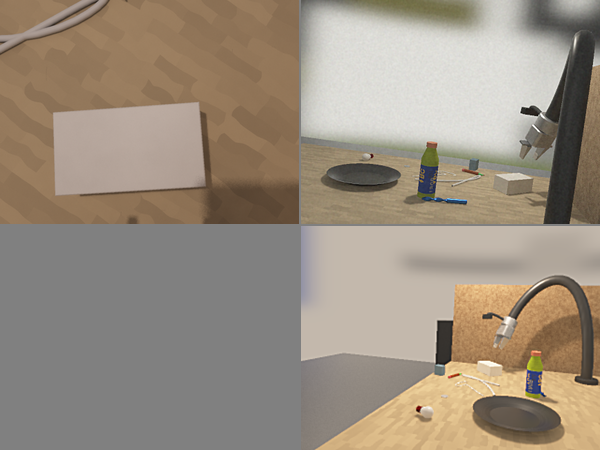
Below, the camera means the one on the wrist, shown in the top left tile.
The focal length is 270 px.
**Question:** From the viewpoint of this shot, is the box @ (128,149) under 0.084 m away?
A) Yes
B) No
**Answer:** B)

**Question:** How far does the camera sit from the spot at (291,113)?
A) 0.24 m
B) 0.13 m
**Answer:** A)

**Question:** So how far away from us is the spot at (271,44) in this picture?
A) 0.25 m
B) 0.49 m
**Answer:** A)

**Question:** Not the pixel distance, the real one: how far is the box @ (128,149) from the spot at (204,141)?
A) 0.08 m
B) 0.13 m
**Answer:** A)

**Question:** Is the spot at (277,50) further away from the camera than the spot at (192,183)?
A) No
B) Yes
**Answer:** B)

